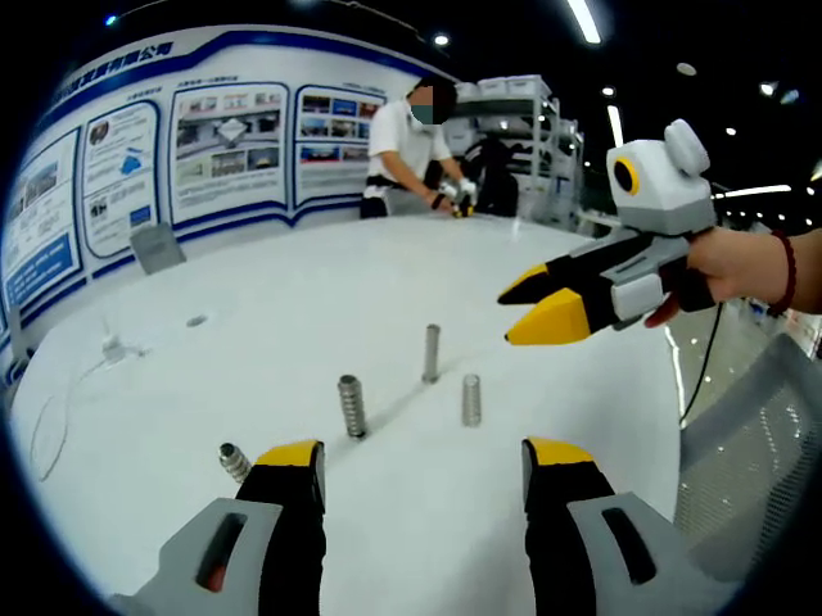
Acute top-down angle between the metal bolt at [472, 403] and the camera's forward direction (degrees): 7 degrees
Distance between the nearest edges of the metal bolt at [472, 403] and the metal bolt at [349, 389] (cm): 7.8 centimeters
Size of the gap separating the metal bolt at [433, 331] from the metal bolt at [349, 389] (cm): 7.8 centimeters
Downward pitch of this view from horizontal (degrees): 26 degrees
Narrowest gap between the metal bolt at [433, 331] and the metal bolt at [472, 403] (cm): 2.5 centimeters
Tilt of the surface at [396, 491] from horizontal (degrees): 0 degrees
